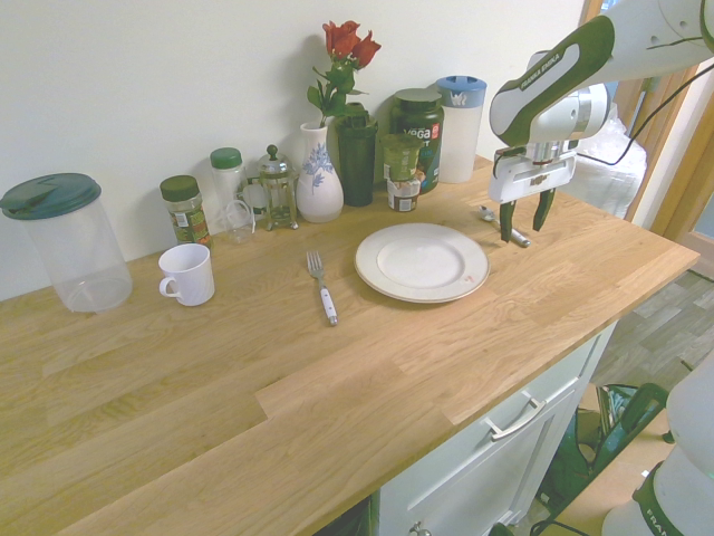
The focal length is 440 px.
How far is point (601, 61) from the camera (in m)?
0.504
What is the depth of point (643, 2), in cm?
46.1
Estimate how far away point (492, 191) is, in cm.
81.9
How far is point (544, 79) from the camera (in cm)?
58.0
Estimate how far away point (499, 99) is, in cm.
67.7
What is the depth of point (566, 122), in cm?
66.4
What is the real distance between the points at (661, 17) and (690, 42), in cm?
3.9
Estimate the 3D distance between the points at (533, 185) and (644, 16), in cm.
39.8
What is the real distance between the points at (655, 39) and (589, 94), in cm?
19.9
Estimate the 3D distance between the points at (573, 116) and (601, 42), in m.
0.177
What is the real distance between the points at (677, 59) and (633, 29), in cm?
5.7
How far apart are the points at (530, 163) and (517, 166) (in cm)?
3.3
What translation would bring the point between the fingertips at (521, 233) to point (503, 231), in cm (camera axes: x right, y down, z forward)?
-4.6, -0.3, -2.6
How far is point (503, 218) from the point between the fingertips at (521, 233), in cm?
7.5
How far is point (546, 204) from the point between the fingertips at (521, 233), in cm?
7.5
